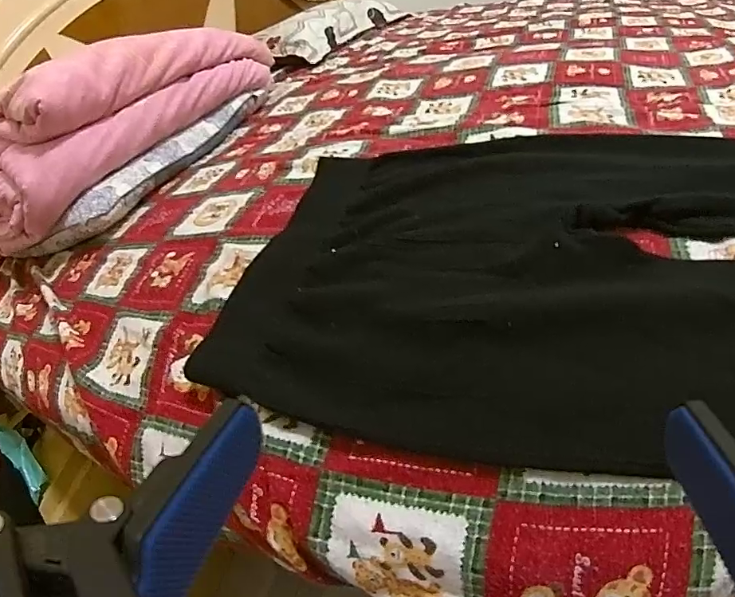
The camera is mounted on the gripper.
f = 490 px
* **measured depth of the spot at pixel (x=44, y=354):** 46.0 cm
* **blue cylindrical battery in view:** N
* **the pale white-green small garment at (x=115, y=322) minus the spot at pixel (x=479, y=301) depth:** not found
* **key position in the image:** not found
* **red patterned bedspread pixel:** (x=634, y=80)
